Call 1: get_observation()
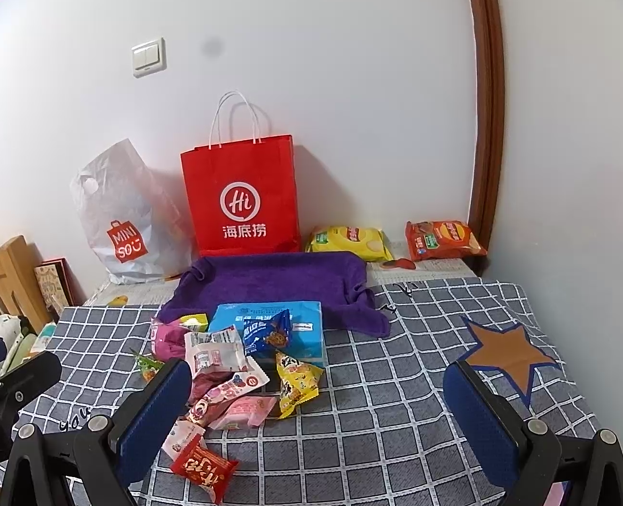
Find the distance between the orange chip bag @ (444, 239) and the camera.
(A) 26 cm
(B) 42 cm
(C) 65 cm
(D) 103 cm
(C) 65 cm
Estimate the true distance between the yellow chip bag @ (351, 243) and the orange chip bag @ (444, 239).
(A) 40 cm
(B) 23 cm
(B) 23 cm
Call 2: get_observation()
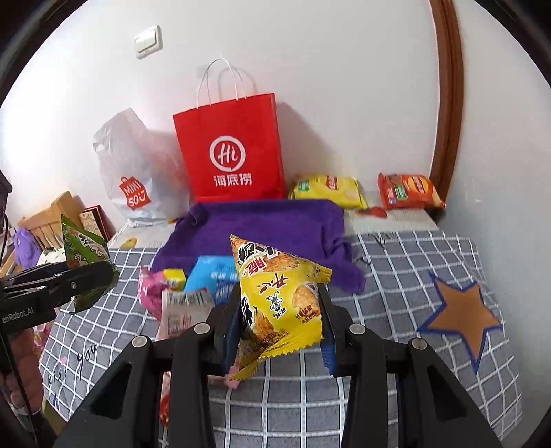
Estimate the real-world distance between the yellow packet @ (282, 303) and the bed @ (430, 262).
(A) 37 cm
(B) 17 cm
(A) 37 cm
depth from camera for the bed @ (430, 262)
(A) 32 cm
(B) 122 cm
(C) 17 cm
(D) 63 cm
(A) 32 cm
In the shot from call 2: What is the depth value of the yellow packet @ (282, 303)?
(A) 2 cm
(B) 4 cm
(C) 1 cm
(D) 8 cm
(D) 8 cm
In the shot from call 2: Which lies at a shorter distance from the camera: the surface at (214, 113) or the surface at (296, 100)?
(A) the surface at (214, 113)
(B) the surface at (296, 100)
(A) the surface at (214, 113)
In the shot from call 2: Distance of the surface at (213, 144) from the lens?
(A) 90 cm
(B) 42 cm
(B) 42 cm
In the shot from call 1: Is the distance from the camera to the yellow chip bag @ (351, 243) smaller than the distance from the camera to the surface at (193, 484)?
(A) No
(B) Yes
(A) No
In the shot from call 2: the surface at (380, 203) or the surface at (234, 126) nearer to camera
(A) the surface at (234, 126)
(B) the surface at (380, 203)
(A) the surface at (234, 126)
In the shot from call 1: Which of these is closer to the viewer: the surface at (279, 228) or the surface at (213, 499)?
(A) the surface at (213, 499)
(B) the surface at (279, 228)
(A) the surface at (213, 499)
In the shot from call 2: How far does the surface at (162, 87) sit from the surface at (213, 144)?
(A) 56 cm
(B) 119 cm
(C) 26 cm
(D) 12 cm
(C) 26 cm
